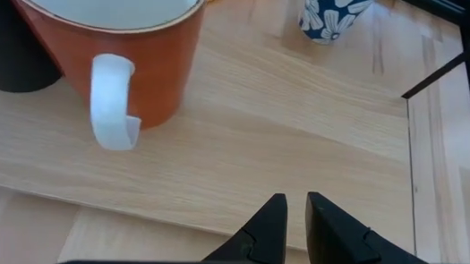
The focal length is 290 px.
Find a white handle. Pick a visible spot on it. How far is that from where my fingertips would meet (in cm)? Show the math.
Where the fingertips would meet: at (297, 207), depth ≈ 11.0 cm
White handle: at (115, 126), depth ≈ 13.8 cm
Ahead = object depth - fingertip depth = 13.8 - 11.0 = 2.8 cm
Right of the fingertips ≈ -8.4 cm
Down from the fingertips ≈ -3.4 cm
Straight-line distance = √(ahead² + right² + down²) = √(2.8² + (-8.4)² + (-3.4)²) = 9.5 cm
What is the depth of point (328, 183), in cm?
27.4
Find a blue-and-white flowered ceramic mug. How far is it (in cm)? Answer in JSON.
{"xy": [332, 9], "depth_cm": 34.3}
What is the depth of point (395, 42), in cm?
45.9
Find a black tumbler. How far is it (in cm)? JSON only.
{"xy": [20, 70], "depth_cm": 19.3}
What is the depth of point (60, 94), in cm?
22.5
